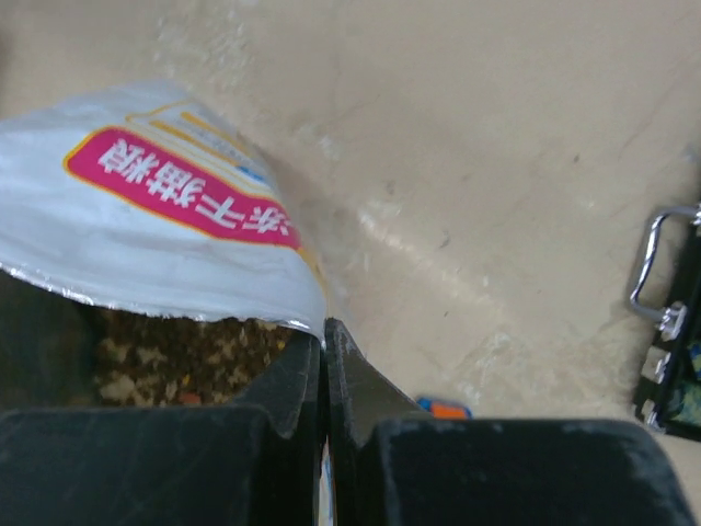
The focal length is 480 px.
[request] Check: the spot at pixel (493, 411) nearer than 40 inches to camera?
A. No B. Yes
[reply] B. Yes
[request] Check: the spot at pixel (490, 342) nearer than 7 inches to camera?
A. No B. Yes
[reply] A. No
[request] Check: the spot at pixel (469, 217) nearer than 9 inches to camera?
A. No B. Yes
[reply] A. No
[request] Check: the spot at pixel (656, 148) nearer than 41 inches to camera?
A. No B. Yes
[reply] B. Yes
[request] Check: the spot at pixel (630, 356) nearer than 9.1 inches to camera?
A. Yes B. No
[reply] B. No
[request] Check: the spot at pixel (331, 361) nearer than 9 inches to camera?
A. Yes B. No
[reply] A. Yes
